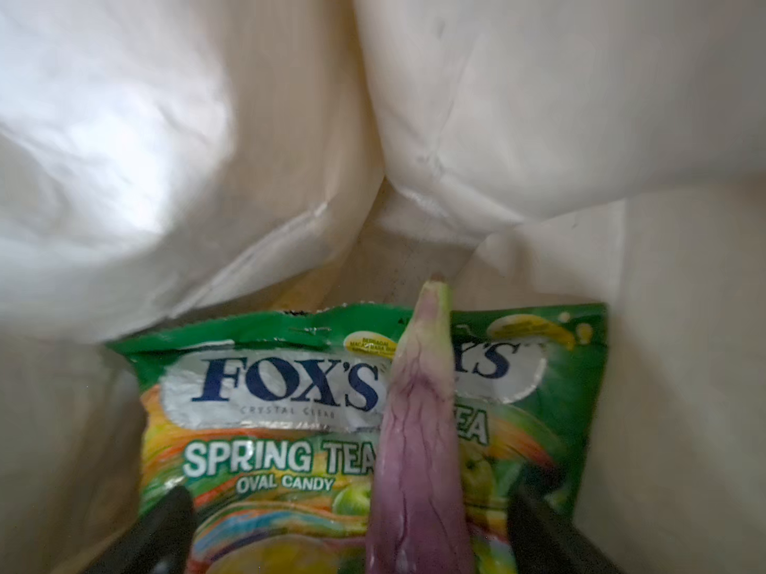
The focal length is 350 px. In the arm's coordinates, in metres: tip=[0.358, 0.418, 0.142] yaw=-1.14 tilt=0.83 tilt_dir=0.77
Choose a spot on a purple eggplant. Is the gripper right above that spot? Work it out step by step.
Purple eggplant: pixel (417, 461)
Spot straight below the gripper: (377, 488)
Gap right in the image ≈ 0.015 m
Gap up in the image ≈ 0.008 m
Image right, in the arm's axes = (cos(yaw), sin(yaw)) = (cos(-1.14), sin(-1.14)) = (0.418, -0.909)
Image up, in the arm's axes = (-sin(yaw), cos(yaw)) = (0.909, 0.418)
Move = gap right × image right + gap up × image up = 0.015 × (0.418, -0.909) + 0.008 × (0.909, 0.418) = (0.014, -0.010) m
New position = tip + move = (0.358, 0.418) + (0.014, -0.010) = (0.372, 0.408) m
Distance to move = √(0.014² + (-0.010)²) = 0.017 m
Lined up (within 0.02 m)? 0.017 < 0.02, so yes
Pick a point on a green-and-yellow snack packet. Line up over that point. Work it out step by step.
Green-and-yellow snack packet: pixel (273, 435)
Spot straight below the gripper: (377, 488)
Gap right in the image ≈ -0.037 m
Gap up in the image ≈ 0.016 m
Image right, in the arm's axes = (cos(yaw), sin(yaw)) = (cos(-1.14), sin(-1.14)) = (0.418, -0.909)
Image up, in the arm's axes = (-sin(yaw), cos(yaw)) = (0.909, 0.418)
Move = gap right × image right + gap up × image up = -0.037 × (0.418, -0.909) + 0.016 × (0.909, 0.418) = (-0.001, 0.040) m
New position = tip + move = (0.358, 0.418) + (-0.001, 0.040) = (0.357, 0.458) m
Distance to move = √((-0.001)² + 0.040²) = 0.040 m
Lined up before the move (within 0.02 m)? 0.040 ≥ 0.02, so no
